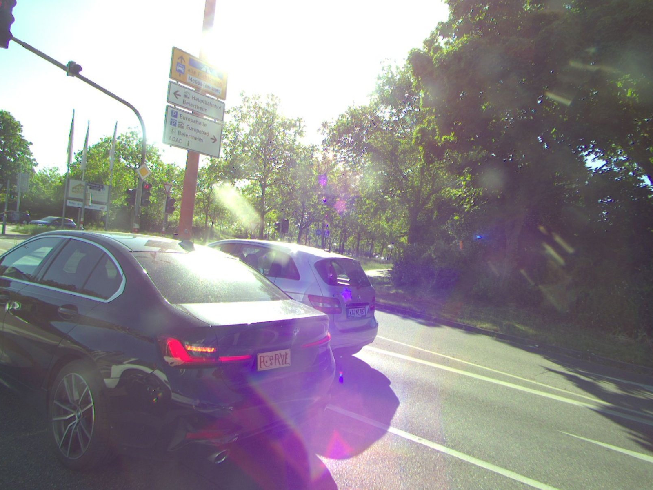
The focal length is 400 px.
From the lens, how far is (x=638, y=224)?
1305 centimetres

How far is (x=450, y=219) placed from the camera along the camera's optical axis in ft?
54.9

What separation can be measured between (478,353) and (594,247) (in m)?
8.81

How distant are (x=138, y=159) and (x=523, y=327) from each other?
37190mm

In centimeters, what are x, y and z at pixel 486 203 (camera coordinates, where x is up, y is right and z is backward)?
(128, 520, -1313)

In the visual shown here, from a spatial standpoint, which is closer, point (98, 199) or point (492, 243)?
point (492, 243)

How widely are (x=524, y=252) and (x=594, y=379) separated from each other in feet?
31.1

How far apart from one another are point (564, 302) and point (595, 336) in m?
1.37

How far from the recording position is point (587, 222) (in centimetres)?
1485

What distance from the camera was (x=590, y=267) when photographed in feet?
41.6

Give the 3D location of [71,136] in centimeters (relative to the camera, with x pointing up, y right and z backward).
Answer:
(858, -2095, -3342)

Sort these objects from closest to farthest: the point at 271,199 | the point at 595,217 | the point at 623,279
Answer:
1. the point at 623,279
2. the point at 595,217
3. the point at 271,199

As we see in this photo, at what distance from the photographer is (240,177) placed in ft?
108

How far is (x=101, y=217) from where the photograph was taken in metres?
70.1

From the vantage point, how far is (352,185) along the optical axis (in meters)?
30.0

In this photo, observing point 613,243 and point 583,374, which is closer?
point 583,374

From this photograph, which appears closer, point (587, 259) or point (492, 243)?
point (587, 259)

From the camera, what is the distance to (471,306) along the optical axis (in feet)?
45.2

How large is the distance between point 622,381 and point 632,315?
4.37m

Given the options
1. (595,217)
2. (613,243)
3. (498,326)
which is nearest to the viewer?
(498,326)

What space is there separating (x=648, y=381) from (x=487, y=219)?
6.21 metres

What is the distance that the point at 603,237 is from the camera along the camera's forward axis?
14.1 metres

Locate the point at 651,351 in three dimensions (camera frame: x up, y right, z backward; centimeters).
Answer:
(-250, 790, -969)
